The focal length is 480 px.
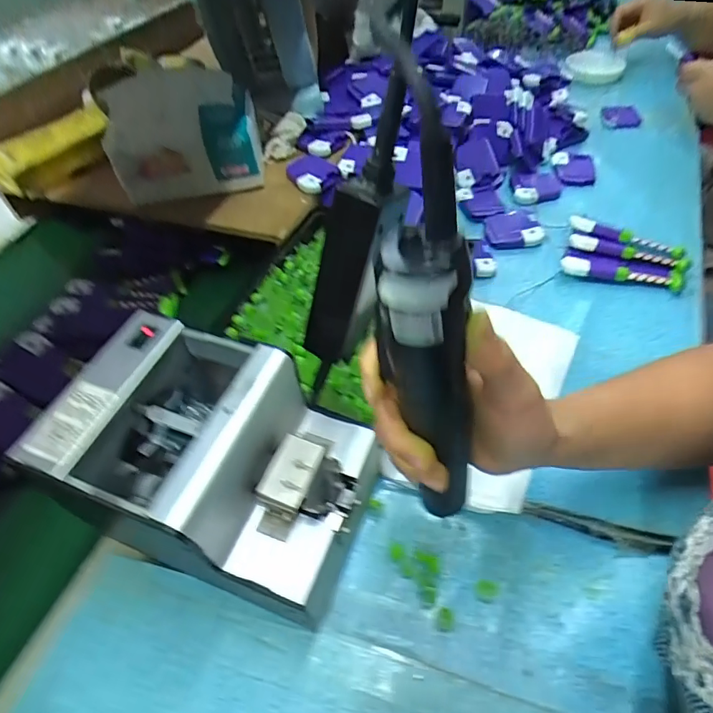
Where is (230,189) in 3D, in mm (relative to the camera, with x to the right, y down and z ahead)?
(-153, -203, 590)

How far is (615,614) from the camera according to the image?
332 millimetres

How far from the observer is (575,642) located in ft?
1.063

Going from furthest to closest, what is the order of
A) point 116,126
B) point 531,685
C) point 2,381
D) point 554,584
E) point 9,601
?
point 116,126 → point 2,381 → point 9,601 → point 554,584 → point 531,685

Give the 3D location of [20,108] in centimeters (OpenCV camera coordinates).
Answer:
(-59.9, -44.2, 86.4)

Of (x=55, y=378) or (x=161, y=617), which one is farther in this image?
(x=55, y=378)

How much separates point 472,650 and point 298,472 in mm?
171

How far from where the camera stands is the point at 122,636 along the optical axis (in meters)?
0.349

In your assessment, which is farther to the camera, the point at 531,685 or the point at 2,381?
the point at 2,381

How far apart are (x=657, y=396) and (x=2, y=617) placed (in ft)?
1.716

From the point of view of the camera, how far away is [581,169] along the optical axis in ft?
2.333

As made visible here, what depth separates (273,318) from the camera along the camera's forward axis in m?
0.465

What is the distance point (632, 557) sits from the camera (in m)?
0.353

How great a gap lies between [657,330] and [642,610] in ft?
0.923

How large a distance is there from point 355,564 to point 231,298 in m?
0.371

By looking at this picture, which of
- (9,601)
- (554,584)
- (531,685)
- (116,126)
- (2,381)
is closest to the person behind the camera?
(531,685)

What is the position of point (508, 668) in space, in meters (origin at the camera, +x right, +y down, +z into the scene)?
(0.100, 0.205, 0.318)

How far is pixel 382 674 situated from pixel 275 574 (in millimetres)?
95

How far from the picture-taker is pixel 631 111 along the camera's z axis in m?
0.828

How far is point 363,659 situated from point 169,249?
1.608 feet

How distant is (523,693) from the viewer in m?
0.309

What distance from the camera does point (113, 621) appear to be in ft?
1.163

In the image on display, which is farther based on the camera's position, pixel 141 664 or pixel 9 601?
pixel 9 601
